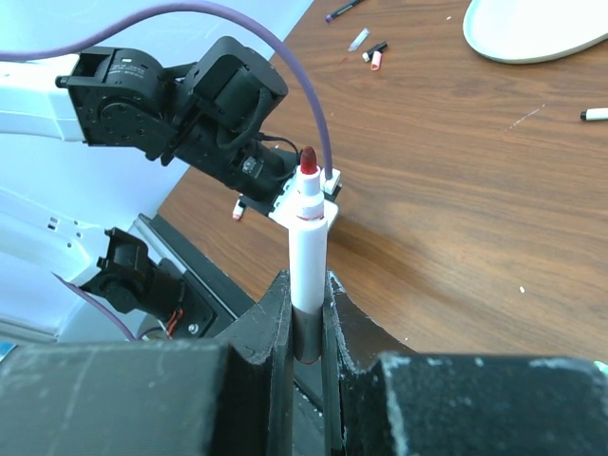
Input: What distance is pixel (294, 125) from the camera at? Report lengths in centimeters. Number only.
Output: 63.1
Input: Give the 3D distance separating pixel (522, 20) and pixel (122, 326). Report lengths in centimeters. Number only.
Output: 68.3
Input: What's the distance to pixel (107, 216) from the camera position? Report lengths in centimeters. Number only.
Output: 74.4
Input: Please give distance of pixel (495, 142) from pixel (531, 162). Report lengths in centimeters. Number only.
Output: 4.9
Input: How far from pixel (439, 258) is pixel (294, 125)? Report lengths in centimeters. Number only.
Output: 36.4
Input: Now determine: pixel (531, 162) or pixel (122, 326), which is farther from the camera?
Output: pixel (122, 326)
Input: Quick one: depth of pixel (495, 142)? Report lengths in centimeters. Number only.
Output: 40.3
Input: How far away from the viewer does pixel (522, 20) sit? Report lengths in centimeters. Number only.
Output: 45.0
